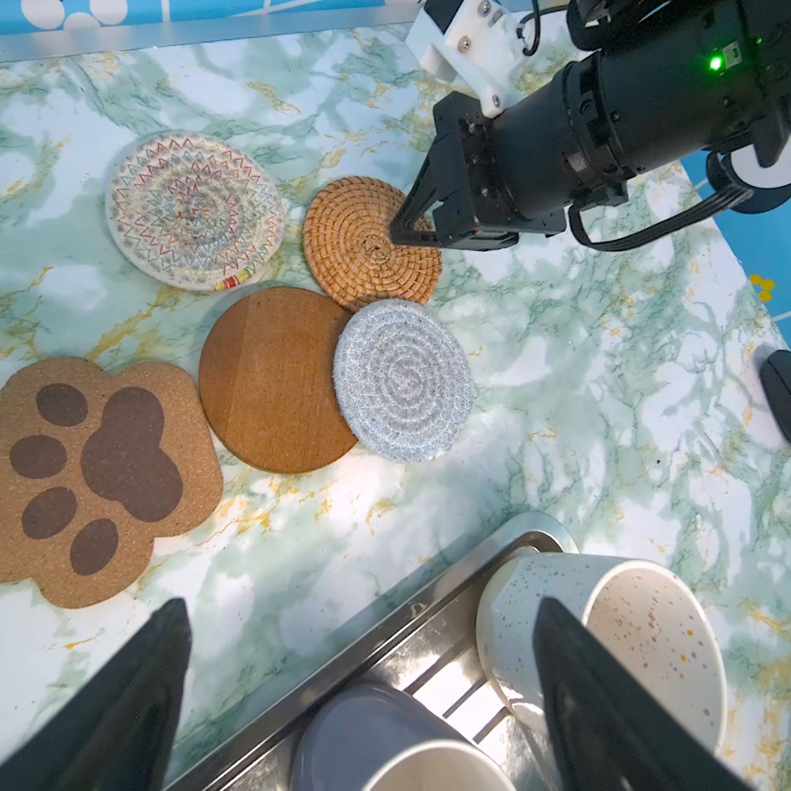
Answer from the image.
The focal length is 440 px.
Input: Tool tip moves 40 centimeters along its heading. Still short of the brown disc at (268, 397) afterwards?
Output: no
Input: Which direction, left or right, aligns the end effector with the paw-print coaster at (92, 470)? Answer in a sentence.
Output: To grasp the paw-print coaster at (92, 470), the jaws have to slide left.
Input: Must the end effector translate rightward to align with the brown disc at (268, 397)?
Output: no
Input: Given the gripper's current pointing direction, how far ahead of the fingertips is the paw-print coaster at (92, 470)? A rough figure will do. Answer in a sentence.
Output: The paw-print coaster at (92, 470) lies ahead of the gripper tips, along the gripper axis, by 12 centimeters.
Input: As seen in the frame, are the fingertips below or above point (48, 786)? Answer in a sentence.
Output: The fingertips appear above point (48, 786) in the frame.
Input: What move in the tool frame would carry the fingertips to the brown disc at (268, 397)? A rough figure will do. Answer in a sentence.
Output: It's 5 centimeters to the left, 4 centimeters down and 17 centimeters forward.
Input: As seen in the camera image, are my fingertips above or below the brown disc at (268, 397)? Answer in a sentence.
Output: The fingertips appear below the brown disc at (268, 397) in the camera image.
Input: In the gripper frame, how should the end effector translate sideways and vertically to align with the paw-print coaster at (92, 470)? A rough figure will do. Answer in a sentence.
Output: The gripper should go 13 centimeters to the left and 6 centimeters down.
